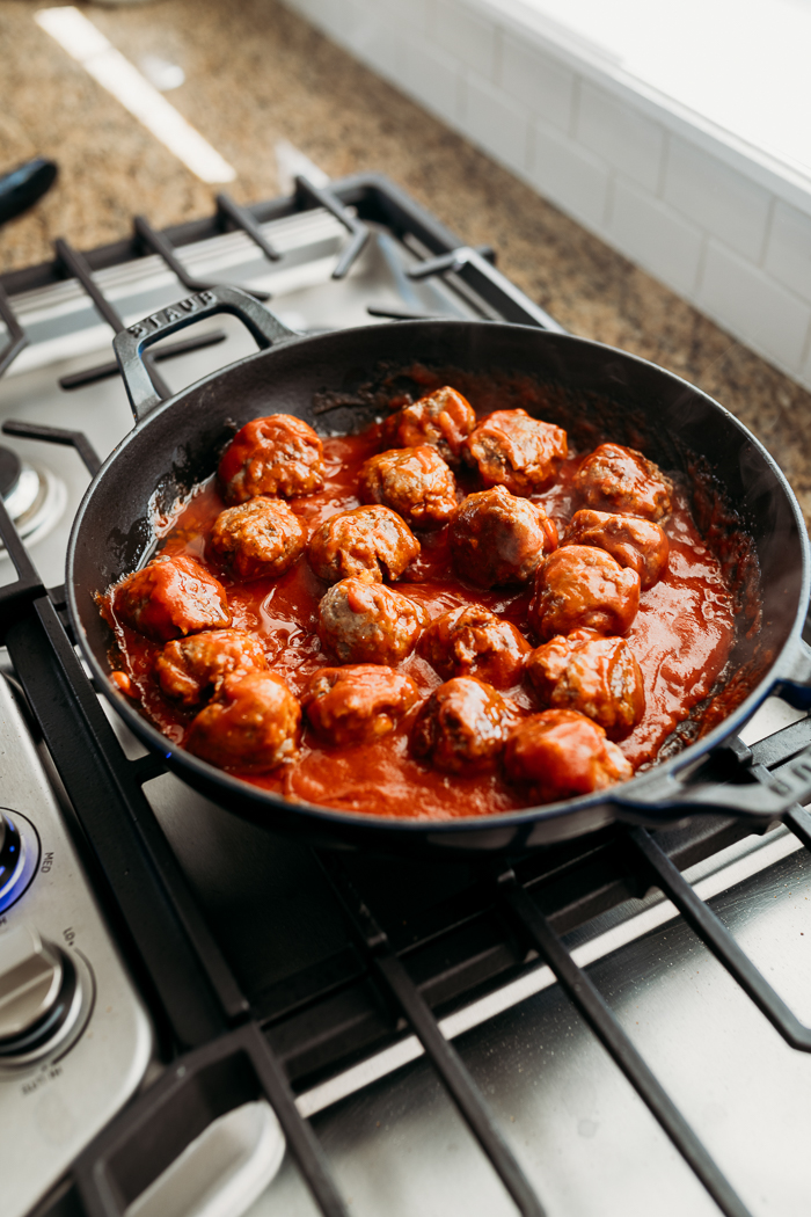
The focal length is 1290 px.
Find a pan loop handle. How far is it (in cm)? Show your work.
Position in the image: (178, 321)
Edge pixels: (118, 365), (260, 305)
Span in the image = √((260 - 118)² + (365 - 305)²) = 154 px
True span ≈ 7.4 cm
Depth = focal length · true span / span in the image = 1290 · 7.4 / 154 = 62.0 cm
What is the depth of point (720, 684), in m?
0.55
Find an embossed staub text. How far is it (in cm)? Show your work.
Position in the image: (172, 314)
Edge pixels: (129, 333), (214, 294)
Span in the image = √((214 - 129)² + (333 - 294)²) = 94 px
True span ≈ 4.5 cm
Depth = focal length · true span / span in the image = 1290 · 4.5 / 94 = 61.8 cm
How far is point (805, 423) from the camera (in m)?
0.70
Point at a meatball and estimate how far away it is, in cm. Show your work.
Position in the image: (563, 756)
Edge pixels: (505, 749), (632, 767)
Span in the image = √((632 - 505)² + (767 - 749)²) = 128 px
True span ≈ 4.8 cm
Depth = focal length · true span / span in the image = 1290 · 4.8 / 128 = 48.4 cm
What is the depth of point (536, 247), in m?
0.84
